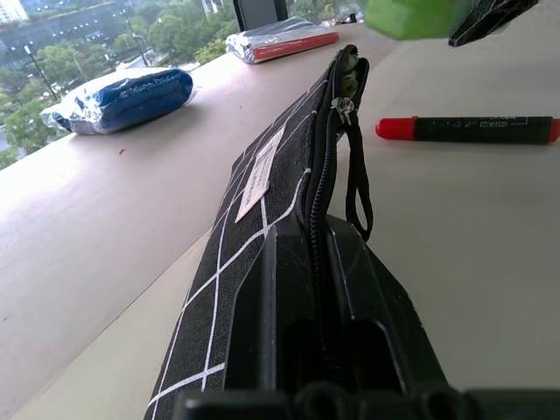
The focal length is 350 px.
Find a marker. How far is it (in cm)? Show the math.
Position in the image: (467, 129)
Edges: (467, 117), (467, 143)
Apparent size = 143 - 117 = 26 px
True size ≈ 1.8 cm
Distance = focal length × true size / apparent size = 350 × 1.8 / 26 = 24.2 cm
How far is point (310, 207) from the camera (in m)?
0.092
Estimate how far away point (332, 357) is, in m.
0.065
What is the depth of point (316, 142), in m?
0.116
